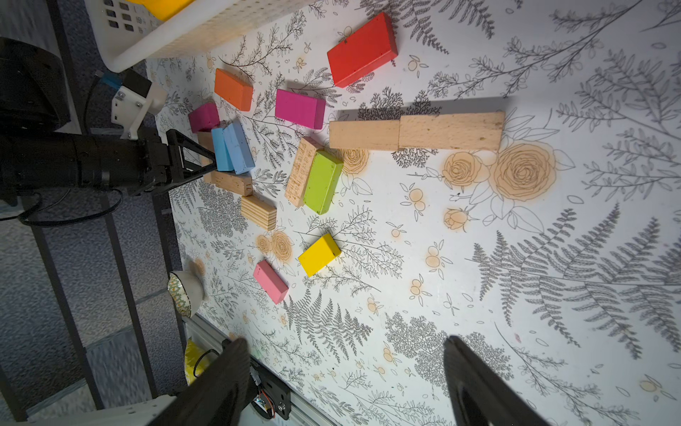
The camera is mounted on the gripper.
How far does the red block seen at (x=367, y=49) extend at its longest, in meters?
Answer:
Probably 0.062 meters.
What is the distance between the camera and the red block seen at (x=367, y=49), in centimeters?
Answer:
Depth: 20.4 centimeters.
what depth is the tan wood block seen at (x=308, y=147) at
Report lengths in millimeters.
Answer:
Its depth is about 263 millimeters.
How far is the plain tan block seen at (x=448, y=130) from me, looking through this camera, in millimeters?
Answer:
185 millimeters or so.
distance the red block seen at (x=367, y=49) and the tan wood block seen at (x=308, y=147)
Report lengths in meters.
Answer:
About 0.104 meters apart.
